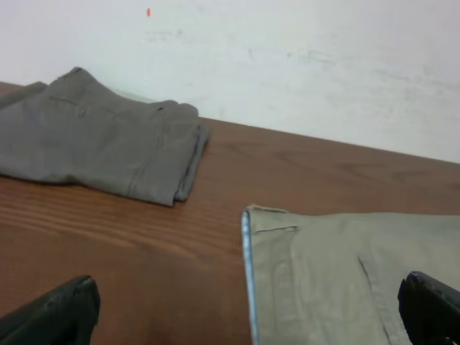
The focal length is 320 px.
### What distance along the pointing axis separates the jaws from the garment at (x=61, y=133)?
Close to 333 mm.

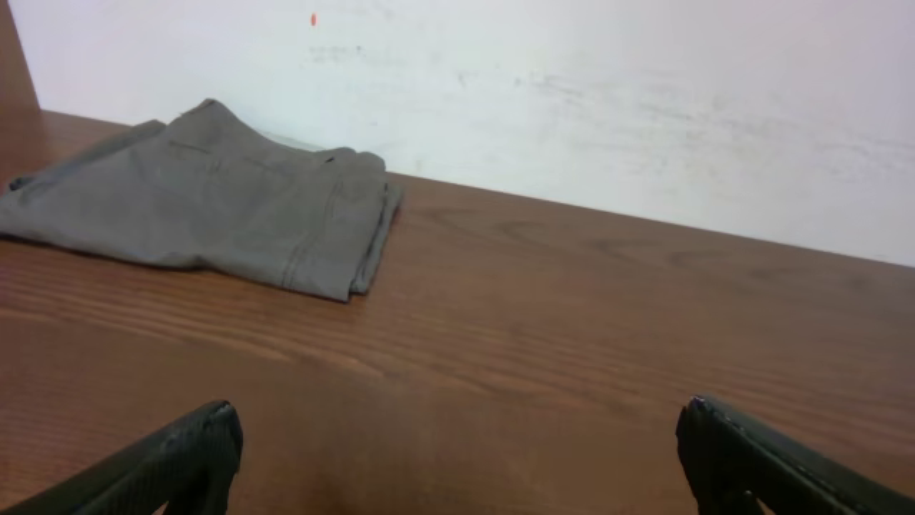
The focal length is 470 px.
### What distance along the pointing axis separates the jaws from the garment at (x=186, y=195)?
Close to 332 mm.

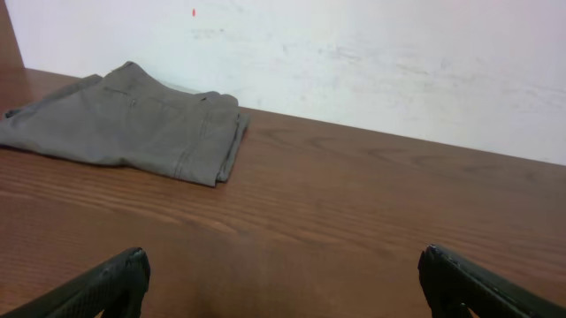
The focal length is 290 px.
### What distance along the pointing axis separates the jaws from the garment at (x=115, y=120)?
Close to 333 mm.

